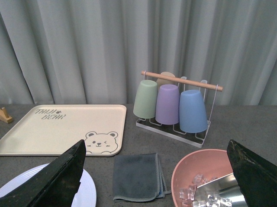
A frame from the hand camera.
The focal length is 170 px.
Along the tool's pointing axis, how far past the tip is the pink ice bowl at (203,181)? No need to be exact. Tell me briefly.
About 16cm.
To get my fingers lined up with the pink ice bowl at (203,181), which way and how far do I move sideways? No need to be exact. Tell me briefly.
Probably 13cm right.
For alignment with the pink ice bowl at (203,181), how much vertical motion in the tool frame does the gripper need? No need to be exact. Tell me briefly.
Approximately 26cm down.
